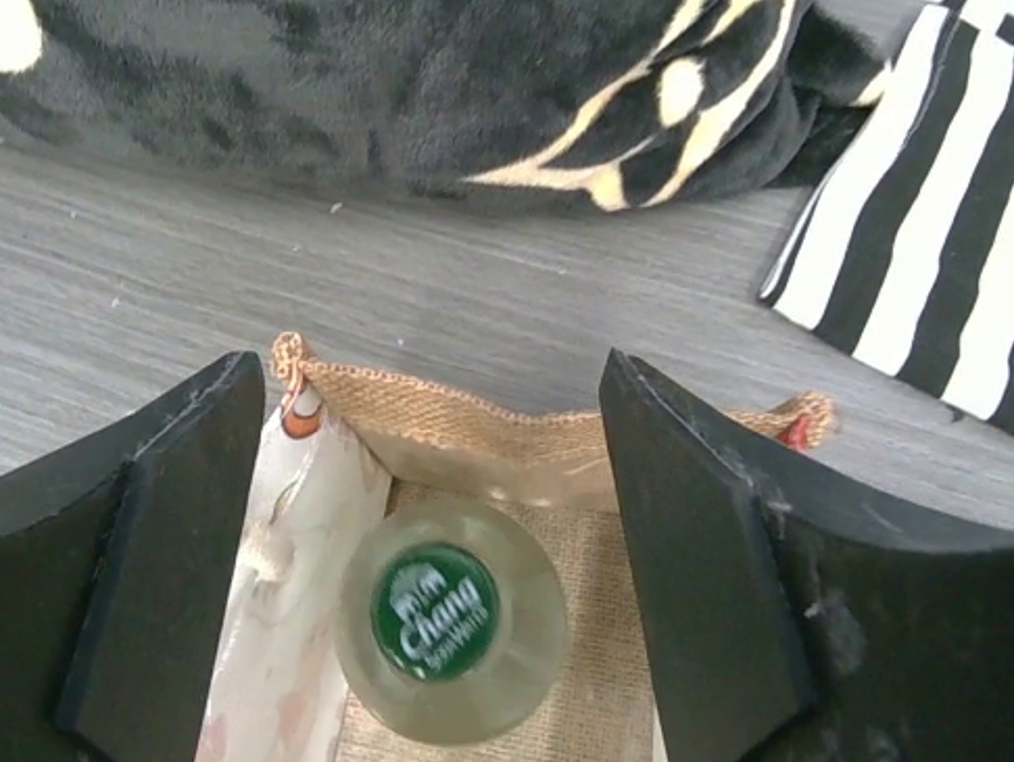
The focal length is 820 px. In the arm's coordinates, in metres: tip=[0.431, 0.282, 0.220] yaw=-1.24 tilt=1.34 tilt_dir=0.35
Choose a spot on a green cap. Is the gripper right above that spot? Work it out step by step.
Green cap: at (437, 598)
Spot straight below the gripper: (466, 543)
Gap right in the picture ≈ -0.001 m
Gap up in the picture ≈ -0.036 m
Picture right, in the arm's axes = (cos(yaw), sin(yaw)) = (cos(-1.24), sin(-1.24)) = (0.325, -0.946)
Picture up, in the arm's axes = (-sin(yaw), cos(yaw)) = (0.946, 0.325)
Move = gap right × picture right + gap up × picture up = -0.001 × (0.325, -0.946) + (-0.036) × (0.946, 0.325) = (-0.034, -0.011) m
Goal = tip + move = (0.431, 0.282) + (-0.034, -0.011) = (0.397, 0.271) m
Distance to move = √((-0.034)² + (-0.011)²) = 0.036 m
Lined up (within 0.02 m)? 0.036 ≥ 0.02, so no
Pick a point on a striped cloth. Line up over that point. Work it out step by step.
Striped cloth: at (950, 255)
Spot straight below the gripper: (466, 543)
Gap right in the picture ≈ 0.213 m
Gap up in the picture ≈ 0.116 m
Picture right, in the arm's axes = (cos(yaw), sin(yaw)) = (cos(-1.24), sin(-1.24)) = (0.325, -0.946)
Picture up, in the arm's axes = (-sin(yaw), cos(yaw)) = (0.946, 0.325)
Move = gap right × picture right + gap up × picture up = 0.213 × (0.325, -0.946) + 0.116 × (0.946, 0.325) = (0.179, -0.164) m
Goal = tip + move = (0.431, 0.282) + (0.179, -0.164) = (0.610, 0.118) m
Distance to move = √(0.179² + (-0.164)²) = 0.243 m
Lined up already (within 0.02 m)? 0.243 ≥ 0.02, so no
